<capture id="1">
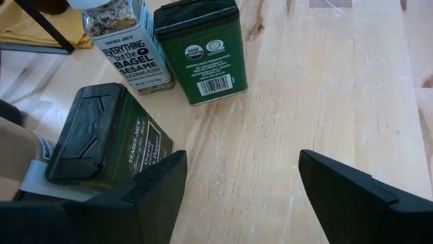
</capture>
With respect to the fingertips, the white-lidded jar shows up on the left side of the frame.
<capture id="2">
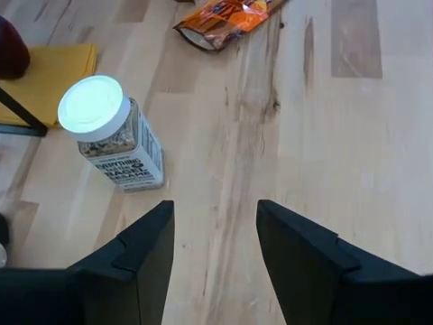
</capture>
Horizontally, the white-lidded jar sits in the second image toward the left.
